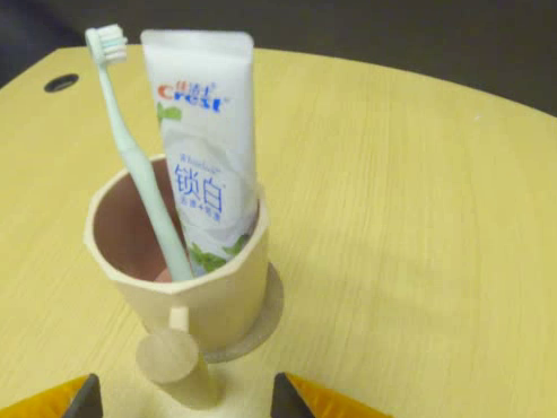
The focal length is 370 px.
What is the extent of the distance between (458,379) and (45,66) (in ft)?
2.024

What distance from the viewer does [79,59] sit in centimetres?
41.2

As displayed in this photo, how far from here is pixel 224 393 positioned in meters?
0.165

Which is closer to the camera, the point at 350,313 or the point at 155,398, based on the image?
the point at 155,398

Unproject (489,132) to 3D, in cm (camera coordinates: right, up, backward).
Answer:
(22.6, 8.9, -32.1)

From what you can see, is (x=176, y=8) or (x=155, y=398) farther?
(x=176, y=8)

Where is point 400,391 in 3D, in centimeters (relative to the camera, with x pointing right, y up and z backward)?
(7.4, -11.0, -16.9)

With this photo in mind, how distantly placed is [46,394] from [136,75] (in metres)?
0.385

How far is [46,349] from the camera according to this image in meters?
0.166

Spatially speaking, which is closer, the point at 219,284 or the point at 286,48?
the point at 219,284

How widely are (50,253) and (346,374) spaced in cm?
21.1

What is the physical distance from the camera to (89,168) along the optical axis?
10.49 inches

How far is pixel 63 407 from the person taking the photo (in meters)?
0.090

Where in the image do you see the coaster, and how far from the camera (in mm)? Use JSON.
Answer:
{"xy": [264, 320], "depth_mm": 187}

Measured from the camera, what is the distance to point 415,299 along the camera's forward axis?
0.676 feet

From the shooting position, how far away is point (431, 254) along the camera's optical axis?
0.746 feet

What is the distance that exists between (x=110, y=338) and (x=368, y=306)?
15.2 cm

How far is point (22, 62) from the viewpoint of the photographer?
18.80 inches
